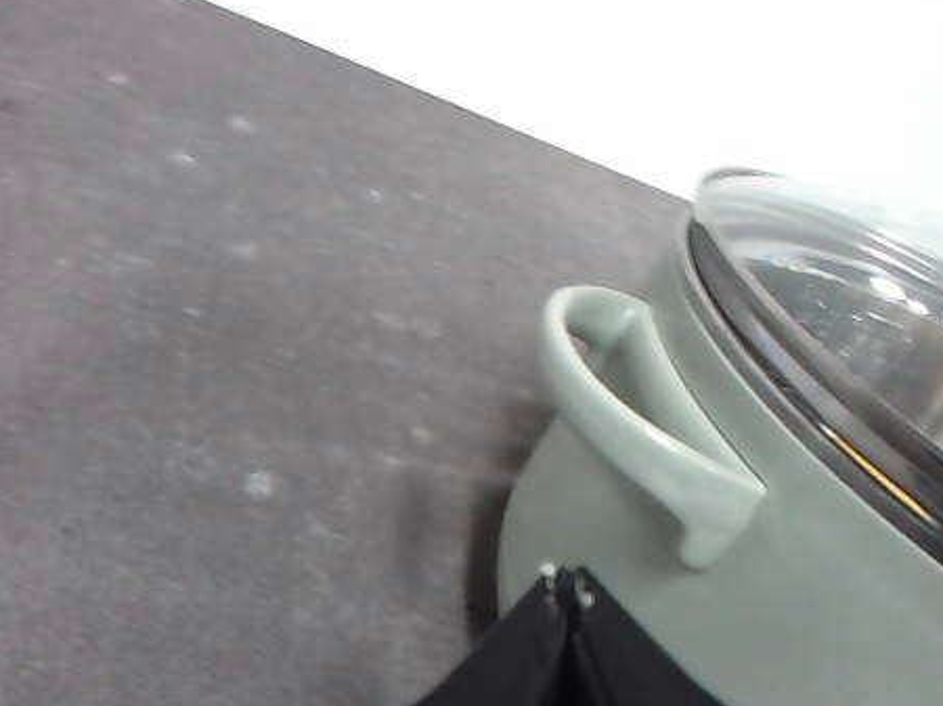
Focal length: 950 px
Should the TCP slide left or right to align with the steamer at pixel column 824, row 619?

My answer: right.

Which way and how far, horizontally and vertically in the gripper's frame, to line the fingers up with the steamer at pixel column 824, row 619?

Shift 5.0 cm to the right and 3.1 cm down.

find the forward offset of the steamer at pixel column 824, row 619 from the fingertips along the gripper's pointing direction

About 4.3 cm.

